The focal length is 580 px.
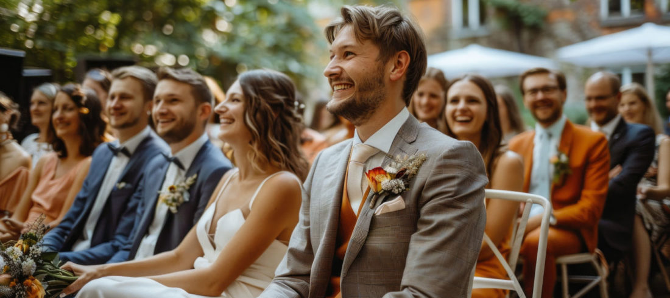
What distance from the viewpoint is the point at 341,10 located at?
2.33 metres

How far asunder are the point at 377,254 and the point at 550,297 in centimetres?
237

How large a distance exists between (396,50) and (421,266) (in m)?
0.84

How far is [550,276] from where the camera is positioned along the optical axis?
3.98 metres

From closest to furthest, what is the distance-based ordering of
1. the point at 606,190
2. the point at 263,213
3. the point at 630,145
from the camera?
the point at 263,213 < the point at 606,190 < the point at 630,145

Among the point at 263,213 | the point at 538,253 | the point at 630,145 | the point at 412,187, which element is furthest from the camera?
the point at 630,145

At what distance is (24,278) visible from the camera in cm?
262

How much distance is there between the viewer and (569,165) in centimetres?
431

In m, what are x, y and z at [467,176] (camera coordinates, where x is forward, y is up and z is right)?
(2.02, -0.09, 0.46)

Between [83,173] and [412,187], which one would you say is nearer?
[412,187]

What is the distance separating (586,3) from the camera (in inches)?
563

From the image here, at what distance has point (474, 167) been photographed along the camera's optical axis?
2.04 m

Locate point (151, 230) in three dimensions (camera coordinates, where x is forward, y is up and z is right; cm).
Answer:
(391, -55, -124)

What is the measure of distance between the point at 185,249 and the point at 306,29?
946cm

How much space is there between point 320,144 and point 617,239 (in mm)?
3236

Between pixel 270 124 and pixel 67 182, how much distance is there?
7.78 feet

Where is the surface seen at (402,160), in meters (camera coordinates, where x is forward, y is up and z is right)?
(2.15, -0.04, 0.25)

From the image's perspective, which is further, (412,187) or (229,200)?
(229,200)

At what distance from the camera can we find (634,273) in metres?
5.07

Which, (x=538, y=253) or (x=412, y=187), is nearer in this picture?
(x=412, y=187)

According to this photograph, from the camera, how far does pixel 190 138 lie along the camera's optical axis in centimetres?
405

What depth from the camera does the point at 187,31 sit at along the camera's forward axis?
33.7 ft

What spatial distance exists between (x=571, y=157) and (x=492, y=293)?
175cm
